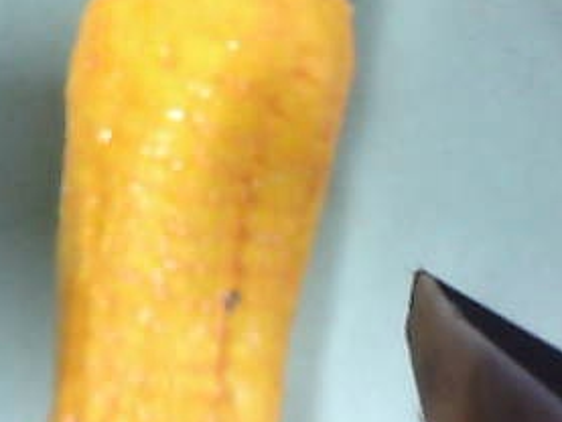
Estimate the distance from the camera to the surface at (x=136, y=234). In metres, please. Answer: 0.117 metres
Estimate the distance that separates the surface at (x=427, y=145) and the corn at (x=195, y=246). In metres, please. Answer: 0.055 metres
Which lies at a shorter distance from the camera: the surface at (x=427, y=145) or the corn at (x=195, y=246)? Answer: The corn at (x=195, y=246)
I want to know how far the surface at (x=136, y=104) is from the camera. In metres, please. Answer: 0.115 metres
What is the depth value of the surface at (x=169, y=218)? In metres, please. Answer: 0.116 metres
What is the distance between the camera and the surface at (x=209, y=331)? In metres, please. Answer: 0.119 metres
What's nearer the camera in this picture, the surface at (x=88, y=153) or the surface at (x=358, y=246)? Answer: The surface at (x=88, y=153)
